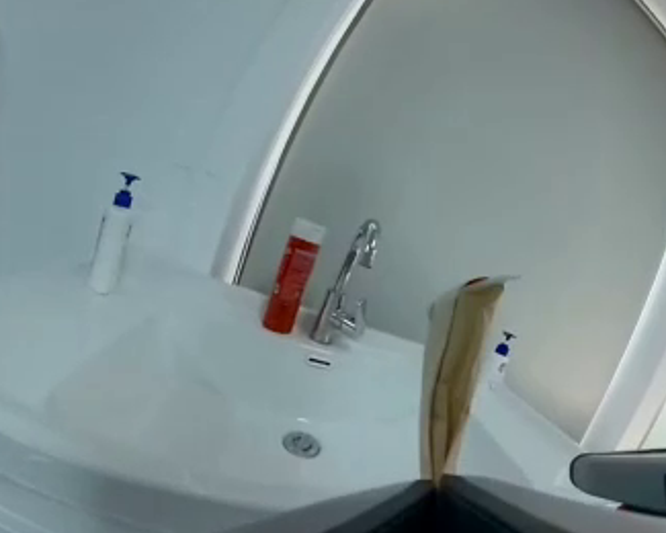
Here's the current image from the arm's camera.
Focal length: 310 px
how far apart the packet at (462, 372) and the spot at pixel (664, 257)
[centimeters] No need to be exact. Spell it out. If it isn't there, say "absent".
One hundred sixty-six centimetres
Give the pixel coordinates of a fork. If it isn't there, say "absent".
absent
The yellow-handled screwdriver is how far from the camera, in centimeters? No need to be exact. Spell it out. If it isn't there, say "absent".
absent
Depth of the spot at pixel (523, 347) from the viewer, in centimeters? No need to be exact. Spell it out.
Ninety centimetres
